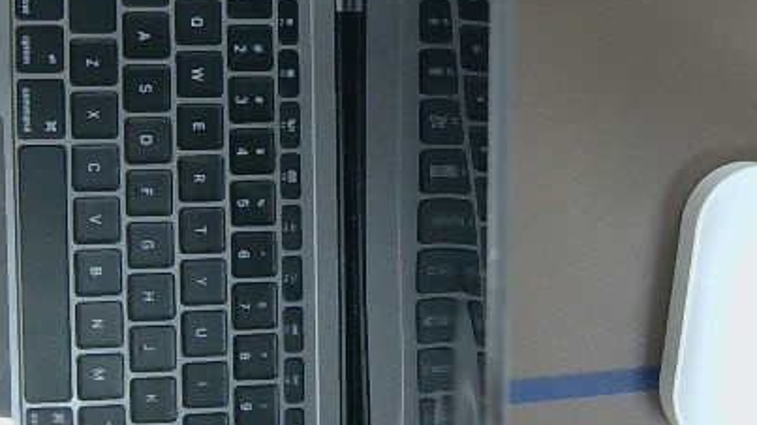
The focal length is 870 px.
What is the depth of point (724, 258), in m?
0.349
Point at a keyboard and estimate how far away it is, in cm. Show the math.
Position in the image: (160, 36)
Opposite edges: (19, 232), (310, 227)
Size in the image = √((310 − 19)² + (232 − 227)²) = 291 px
Physical size ≈ 10.7 cm
Distance = focal length × physical size ÷ size in the image = 870 × 10.7 ÷ 291 = 32.0 cm
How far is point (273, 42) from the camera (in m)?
0.329
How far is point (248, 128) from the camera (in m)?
0.328
